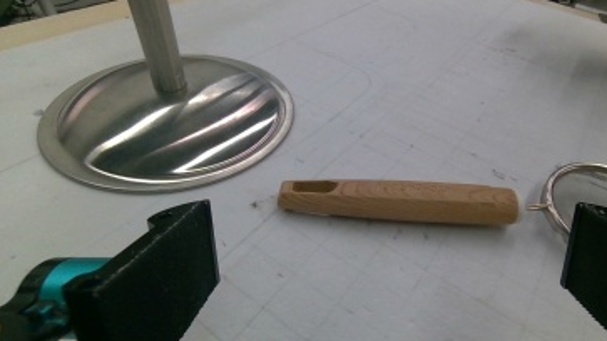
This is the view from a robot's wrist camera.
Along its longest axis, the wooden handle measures 5 inches.
